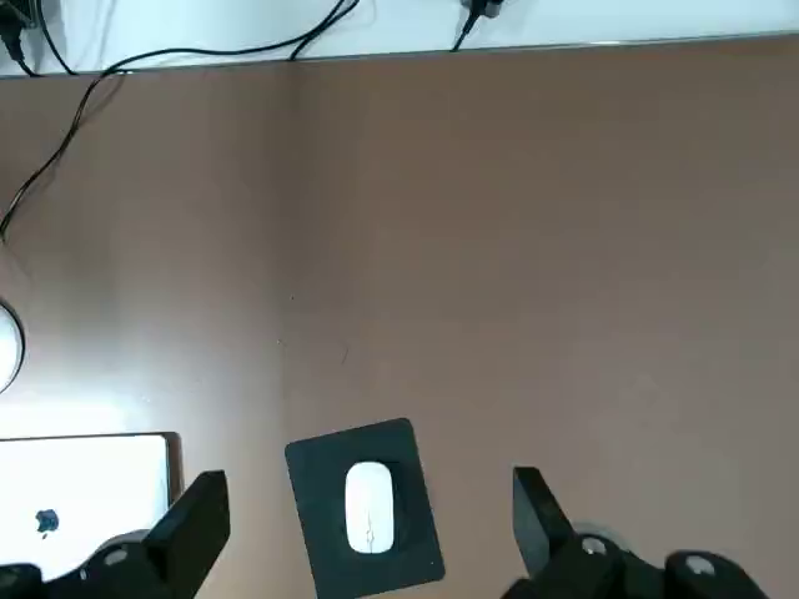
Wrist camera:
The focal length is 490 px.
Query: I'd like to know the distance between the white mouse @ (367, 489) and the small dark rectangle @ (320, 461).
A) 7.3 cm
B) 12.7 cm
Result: A)
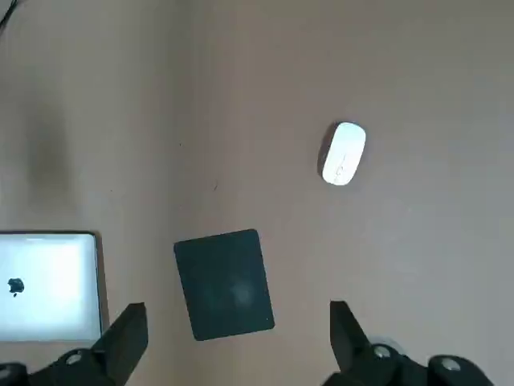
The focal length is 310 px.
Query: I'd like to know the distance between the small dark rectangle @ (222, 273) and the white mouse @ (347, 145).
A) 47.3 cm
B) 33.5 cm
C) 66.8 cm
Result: B)
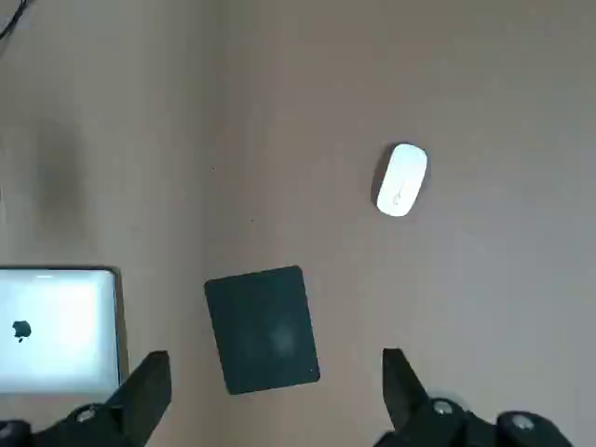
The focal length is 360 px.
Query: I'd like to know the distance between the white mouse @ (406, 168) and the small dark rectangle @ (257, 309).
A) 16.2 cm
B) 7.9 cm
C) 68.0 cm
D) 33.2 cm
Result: D)
